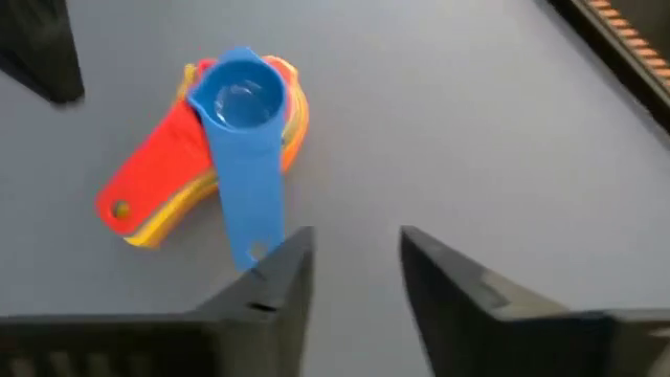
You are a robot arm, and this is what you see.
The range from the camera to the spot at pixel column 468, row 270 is 7cm.
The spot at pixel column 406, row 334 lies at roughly 23cm from the camera.
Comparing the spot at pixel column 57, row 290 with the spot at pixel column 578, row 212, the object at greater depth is the spot at pixel column 578, row 212.
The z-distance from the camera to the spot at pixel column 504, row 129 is 30cm.
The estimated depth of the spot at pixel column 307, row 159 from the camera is 26cm.
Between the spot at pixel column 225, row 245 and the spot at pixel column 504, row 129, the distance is 25cm.
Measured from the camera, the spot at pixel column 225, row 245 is 23cm away.
